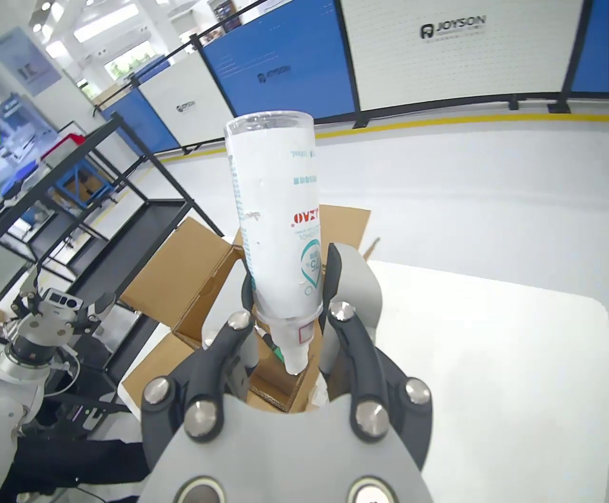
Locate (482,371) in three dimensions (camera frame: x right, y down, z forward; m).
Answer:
(0.309, 0.203, 0.367)

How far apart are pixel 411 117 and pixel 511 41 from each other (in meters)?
0.814

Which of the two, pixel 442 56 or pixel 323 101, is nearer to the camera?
pixel 442 56

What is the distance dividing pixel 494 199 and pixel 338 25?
5.532 ft

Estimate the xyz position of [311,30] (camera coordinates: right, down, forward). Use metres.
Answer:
(0.119, -1.733, 1.719)

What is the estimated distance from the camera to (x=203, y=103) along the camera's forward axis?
255.7 centimetres

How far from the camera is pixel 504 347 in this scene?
37.3 cm

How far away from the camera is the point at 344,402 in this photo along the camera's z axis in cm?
6.2

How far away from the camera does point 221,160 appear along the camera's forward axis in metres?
2.727

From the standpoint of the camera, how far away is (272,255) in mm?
101

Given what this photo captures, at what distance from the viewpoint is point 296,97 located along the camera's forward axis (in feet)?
7.155

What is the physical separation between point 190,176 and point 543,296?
3103 millimetres

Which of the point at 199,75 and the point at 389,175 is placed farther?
the point at 199,75

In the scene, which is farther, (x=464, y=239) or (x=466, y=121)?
(x=466, y=121)

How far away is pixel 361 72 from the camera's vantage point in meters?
1.891

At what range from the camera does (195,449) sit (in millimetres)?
54

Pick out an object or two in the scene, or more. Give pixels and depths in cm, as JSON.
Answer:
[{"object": "white label", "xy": [276, 214], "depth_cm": 9.5}]

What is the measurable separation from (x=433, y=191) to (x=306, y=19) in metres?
1.639
